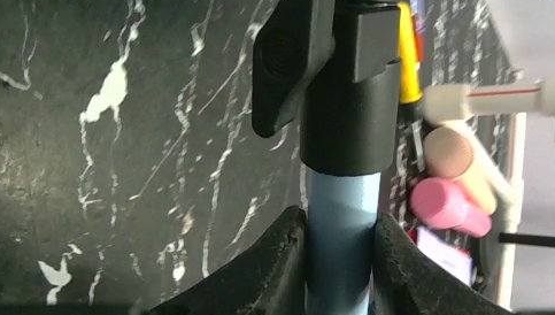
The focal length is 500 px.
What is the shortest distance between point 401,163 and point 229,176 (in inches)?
8.60

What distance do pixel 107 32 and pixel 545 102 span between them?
328 mm

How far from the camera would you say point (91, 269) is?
198 millimetres

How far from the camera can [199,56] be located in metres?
0.240

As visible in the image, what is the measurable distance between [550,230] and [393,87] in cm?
78.9

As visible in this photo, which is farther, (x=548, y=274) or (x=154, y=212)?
(x=548, y=274)

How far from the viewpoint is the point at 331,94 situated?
113 millimetres

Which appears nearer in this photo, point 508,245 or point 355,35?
point 355,35

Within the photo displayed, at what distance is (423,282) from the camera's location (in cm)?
8.8

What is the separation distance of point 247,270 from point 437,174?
1.260ft

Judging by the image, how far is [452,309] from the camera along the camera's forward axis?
7.3cm

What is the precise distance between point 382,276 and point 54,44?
14.4cm

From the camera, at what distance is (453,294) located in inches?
3.20

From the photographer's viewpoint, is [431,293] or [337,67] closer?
[431,293]

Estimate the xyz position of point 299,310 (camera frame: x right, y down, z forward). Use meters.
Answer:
(0.006, 0.040, 0.131)

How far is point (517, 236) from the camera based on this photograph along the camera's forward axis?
2.088 ft

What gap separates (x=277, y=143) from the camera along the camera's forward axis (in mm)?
288

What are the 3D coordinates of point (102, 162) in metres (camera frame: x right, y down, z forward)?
(-0.066, 0.002, 0.202)

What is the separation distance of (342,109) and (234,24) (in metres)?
0.161

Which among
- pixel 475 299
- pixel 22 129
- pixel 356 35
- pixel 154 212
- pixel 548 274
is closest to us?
pixel 475 299

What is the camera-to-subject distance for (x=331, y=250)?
13.1 centimetres

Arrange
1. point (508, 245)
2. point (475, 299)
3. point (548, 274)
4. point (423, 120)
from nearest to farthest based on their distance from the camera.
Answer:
point (475, 299) < point (423, 120) < point (508, 245) < point (548, 274)

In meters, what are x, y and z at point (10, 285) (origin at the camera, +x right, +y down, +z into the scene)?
(-0.087, 0.042, 0.175)
